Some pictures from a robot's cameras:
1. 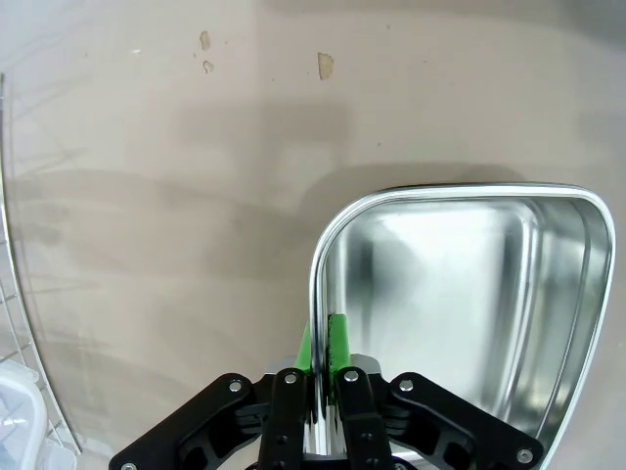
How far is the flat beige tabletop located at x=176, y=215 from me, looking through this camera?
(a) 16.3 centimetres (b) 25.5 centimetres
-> a
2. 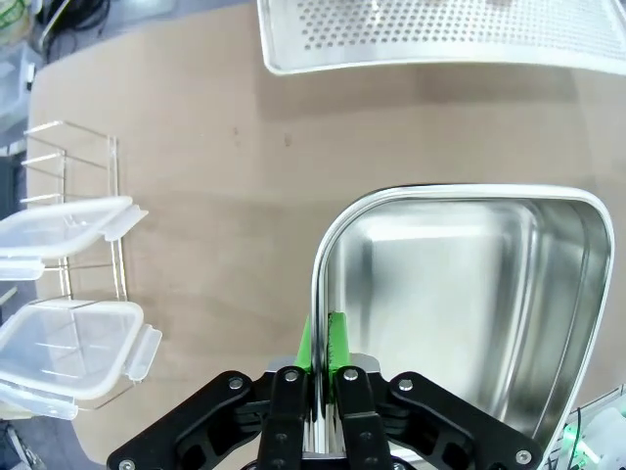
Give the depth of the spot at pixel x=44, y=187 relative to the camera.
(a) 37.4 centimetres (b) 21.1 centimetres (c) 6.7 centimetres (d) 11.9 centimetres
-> a
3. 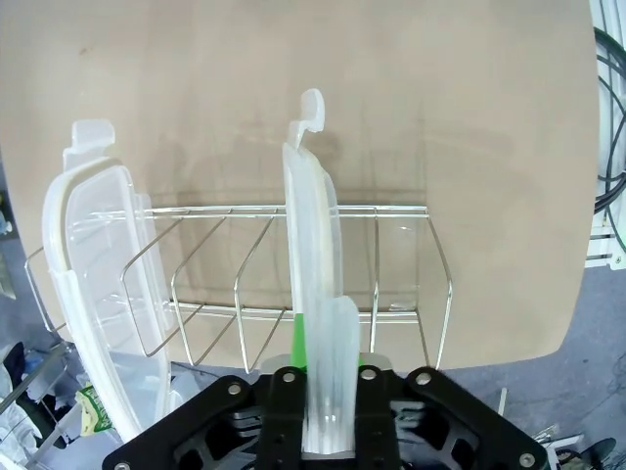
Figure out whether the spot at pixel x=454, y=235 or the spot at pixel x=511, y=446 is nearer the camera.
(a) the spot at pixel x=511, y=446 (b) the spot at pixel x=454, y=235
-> a
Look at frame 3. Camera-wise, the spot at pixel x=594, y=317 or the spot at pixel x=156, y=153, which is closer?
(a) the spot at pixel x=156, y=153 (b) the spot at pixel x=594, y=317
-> a
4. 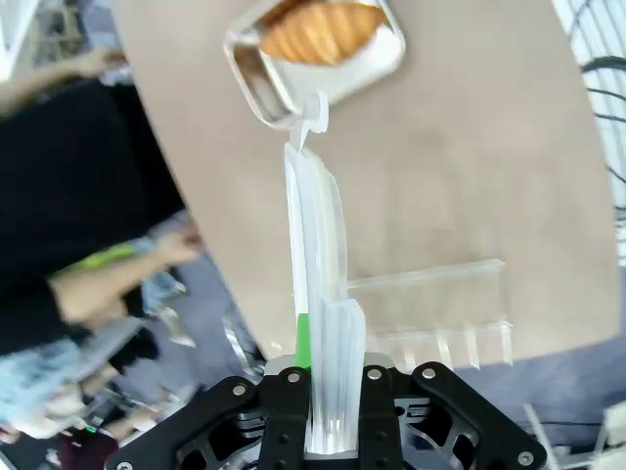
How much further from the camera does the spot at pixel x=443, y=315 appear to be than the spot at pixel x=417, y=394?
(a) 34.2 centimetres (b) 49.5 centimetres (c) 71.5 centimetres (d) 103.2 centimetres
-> a
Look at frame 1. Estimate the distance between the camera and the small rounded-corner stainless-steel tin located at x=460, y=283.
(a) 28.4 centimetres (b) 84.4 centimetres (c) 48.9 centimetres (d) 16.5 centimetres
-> d
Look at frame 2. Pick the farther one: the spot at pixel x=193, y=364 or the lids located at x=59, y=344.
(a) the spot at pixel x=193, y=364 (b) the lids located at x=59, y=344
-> a
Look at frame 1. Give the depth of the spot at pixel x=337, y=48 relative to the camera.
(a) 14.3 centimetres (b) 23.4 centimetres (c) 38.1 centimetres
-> a
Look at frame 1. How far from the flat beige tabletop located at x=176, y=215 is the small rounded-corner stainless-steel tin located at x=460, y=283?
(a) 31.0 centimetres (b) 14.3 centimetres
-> b
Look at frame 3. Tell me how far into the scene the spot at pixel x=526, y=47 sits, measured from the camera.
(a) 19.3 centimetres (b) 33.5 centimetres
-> a
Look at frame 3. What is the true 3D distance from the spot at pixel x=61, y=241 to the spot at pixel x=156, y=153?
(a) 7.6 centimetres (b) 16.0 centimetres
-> b
